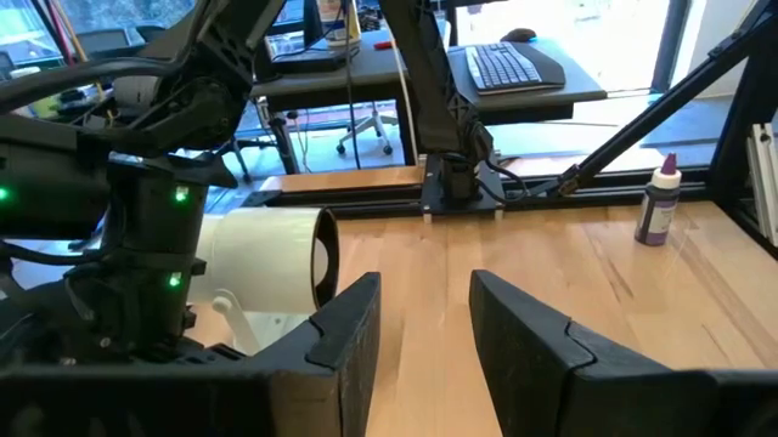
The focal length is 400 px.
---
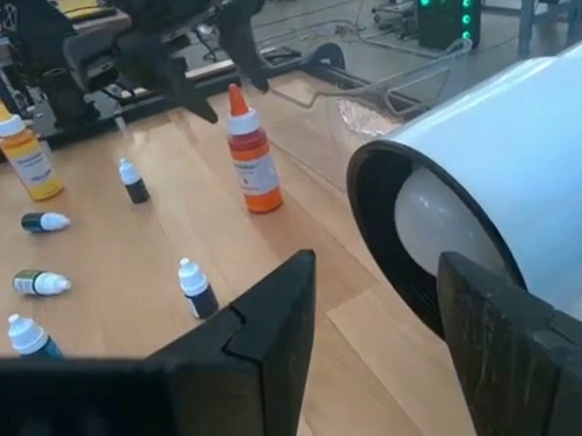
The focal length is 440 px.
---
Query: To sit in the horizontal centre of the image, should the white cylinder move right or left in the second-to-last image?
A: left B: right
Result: B: right
